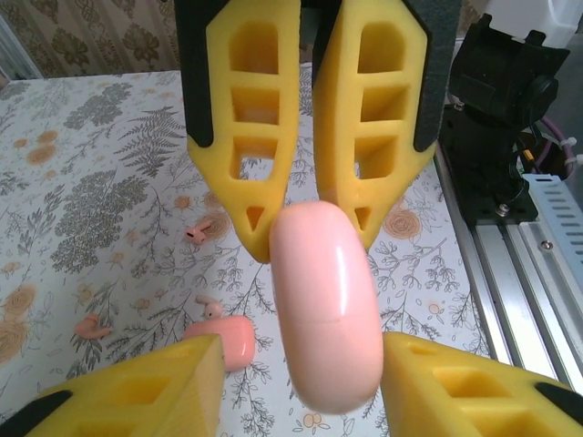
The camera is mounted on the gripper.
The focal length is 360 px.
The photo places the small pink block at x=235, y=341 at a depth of 0.29 m.
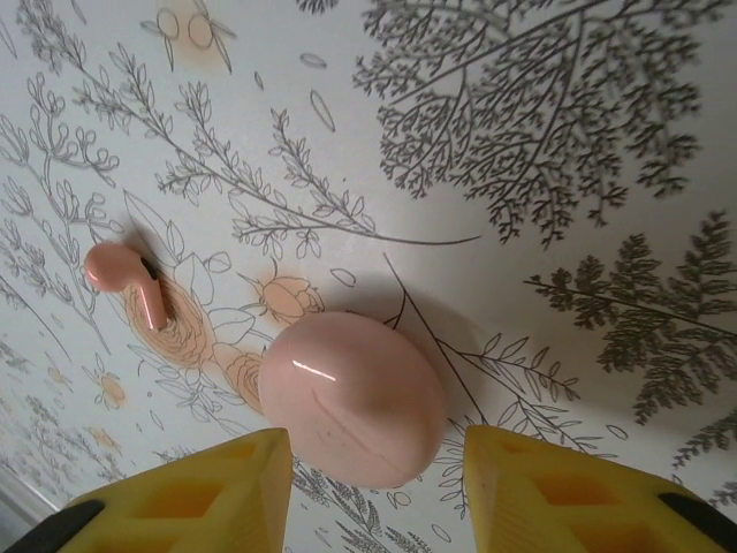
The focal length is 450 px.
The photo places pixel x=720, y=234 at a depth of 0.07 m.
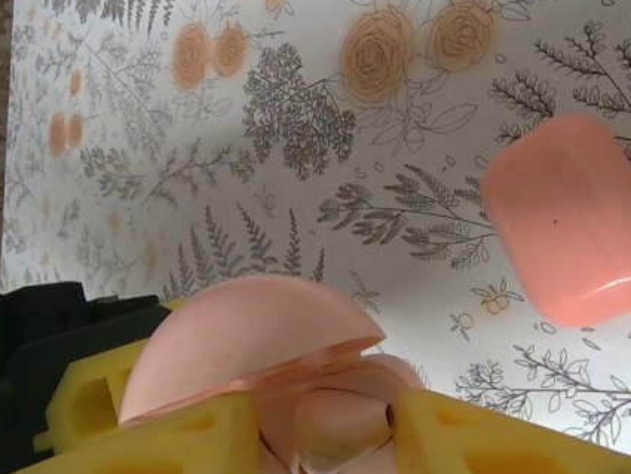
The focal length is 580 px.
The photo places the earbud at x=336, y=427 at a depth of 0.09 m.
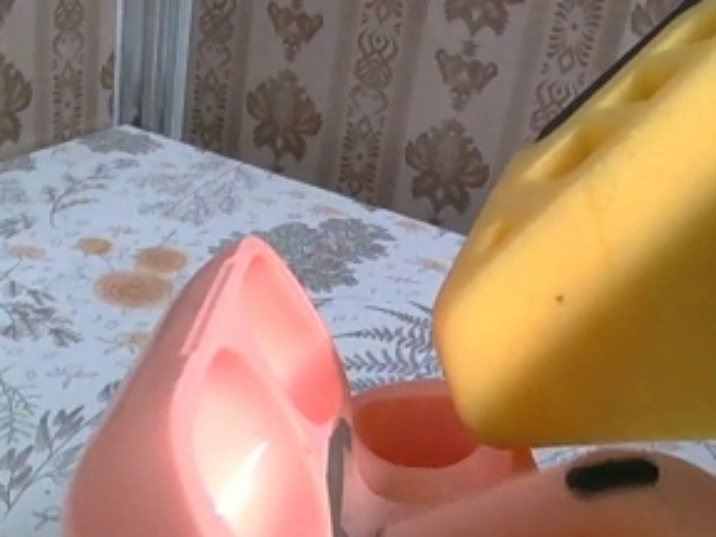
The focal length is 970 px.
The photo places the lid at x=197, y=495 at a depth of 0.06 m.
